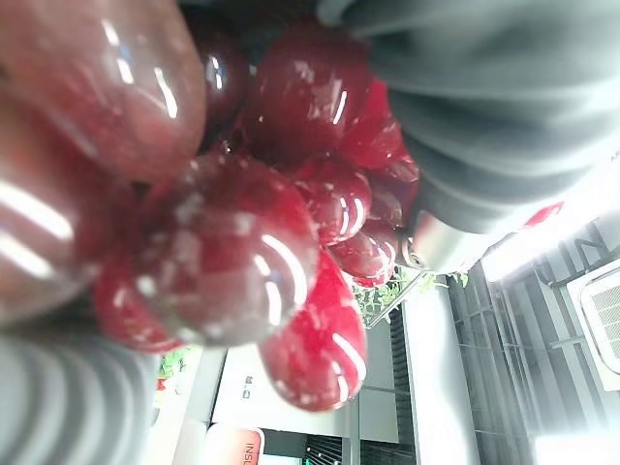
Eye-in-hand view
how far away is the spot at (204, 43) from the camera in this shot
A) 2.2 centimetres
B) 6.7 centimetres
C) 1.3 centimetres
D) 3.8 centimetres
B)
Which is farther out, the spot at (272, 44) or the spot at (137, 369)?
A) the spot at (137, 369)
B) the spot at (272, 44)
A)
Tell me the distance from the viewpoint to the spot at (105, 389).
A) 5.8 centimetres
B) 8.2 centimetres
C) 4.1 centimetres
B)
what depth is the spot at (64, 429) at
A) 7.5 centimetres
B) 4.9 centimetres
A)
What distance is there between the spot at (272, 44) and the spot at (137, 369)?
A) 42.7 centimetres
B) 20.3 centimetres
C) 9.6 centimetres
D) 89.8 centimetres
C)
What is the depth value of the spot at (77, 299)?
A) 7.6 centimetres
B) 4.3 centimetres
A)
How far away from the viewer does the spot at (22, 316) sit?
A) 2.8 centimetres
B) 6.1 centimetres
B)
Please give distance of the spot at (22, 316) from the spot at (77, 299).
1.5 centimetres
